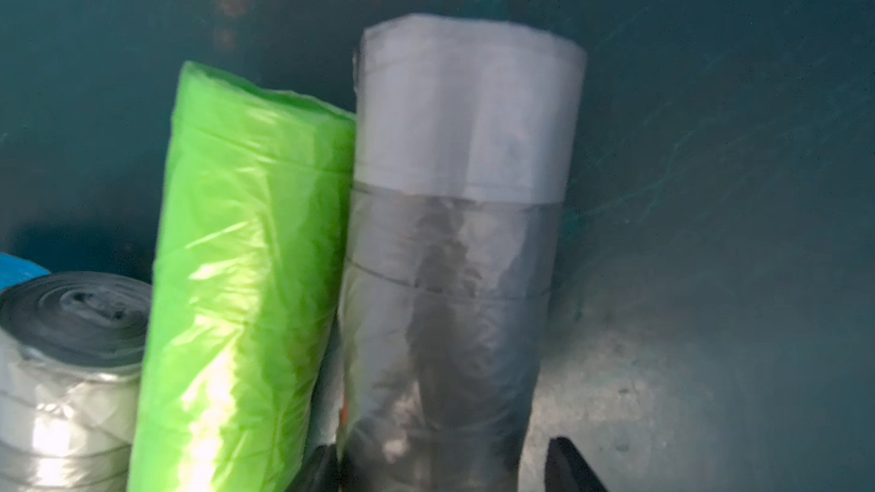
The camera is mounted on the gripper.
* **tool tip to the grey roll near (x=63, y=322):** 10.6 centimeters
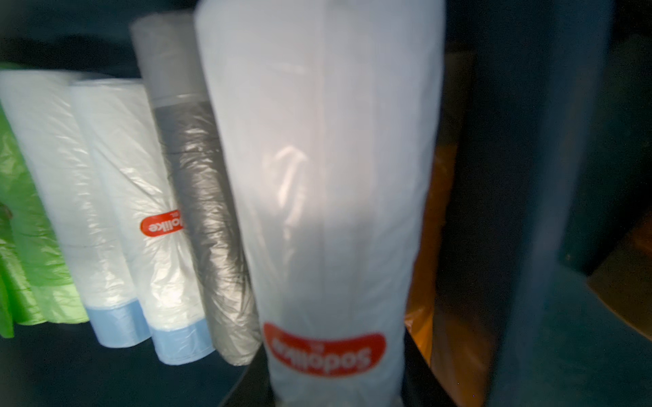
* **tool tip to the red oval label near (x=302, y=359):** 3.9 centimeters
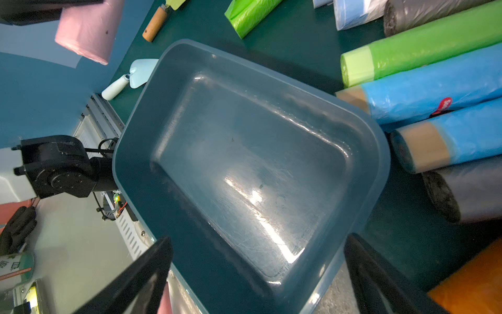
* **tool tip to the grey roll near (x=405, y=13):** 26.4 centimeters
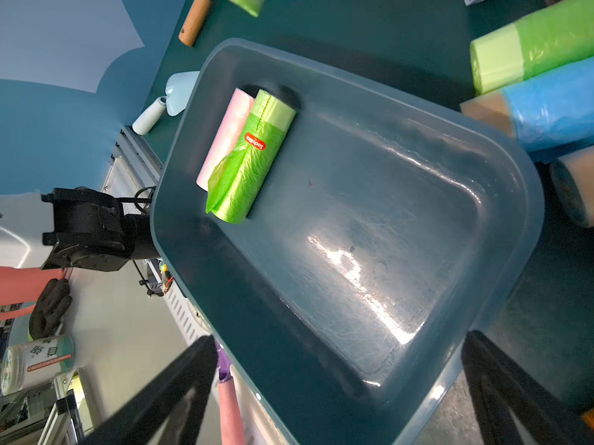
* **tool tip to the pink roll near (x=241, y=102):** 29.2 centimeters
